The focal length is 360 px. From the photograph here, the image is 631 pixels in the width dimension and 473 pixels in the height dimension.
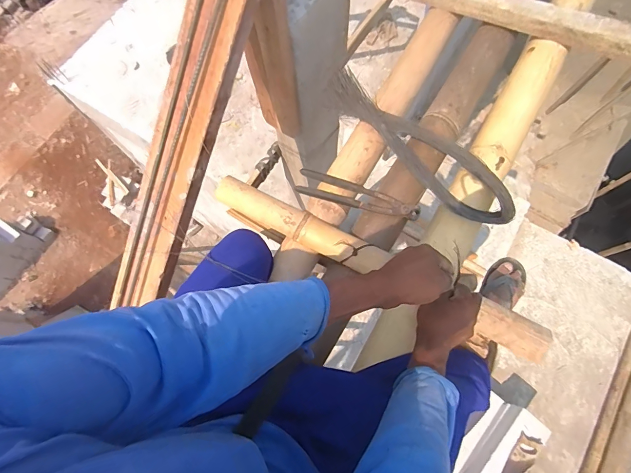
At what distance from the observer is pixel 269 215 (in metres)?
0.63

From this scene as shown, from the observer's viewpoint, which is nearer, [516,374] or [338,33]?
[338,33]

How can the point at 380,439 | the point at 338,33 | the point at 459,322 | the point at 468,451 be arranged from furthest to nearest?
the point at 468,451 > the point at 338,33 > the point at 459,322 > the point at 380,439

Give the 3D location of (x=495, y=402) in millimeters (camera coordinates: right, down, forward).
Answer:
(1166, 1074, 2308)

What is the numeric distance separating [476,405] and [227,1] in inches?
28.72

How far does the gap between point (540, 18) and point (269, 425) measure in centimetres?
86.0

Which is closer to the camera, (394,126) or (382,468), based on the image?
(382,468)

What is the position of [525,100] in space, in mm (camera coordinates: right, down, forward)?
(404, -260, 684)

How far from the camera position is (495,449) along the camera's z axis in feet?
6.82

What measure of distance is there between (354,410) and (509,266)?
2.106 ft

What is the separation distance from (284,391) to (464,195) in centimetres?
45.0

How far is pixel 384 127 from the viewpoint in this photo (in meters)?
0.67

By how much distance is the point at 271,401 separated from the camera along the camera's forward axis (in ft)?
1.54

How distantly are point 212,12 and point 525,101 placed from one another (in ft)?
1.92

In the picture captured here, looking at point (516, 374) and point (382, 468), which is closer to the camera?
point (382, 468)

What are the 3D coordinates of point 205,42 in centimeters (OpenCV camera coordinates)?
(-17.6, -30.9, 56.8)

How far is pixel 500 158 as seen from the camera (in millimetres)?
653

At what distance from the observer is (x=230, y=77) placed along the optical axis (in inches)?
22.99

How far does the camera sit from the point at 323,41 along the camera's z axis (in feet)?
2.72

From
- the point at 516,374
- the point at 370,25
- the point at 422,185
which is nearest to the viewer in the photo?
the point at 422,185

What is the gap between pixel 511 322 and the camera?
0.55 meters

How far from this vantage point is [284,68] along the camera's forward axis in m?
0.76

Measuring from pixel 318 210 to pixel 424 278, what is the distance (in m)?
0.29
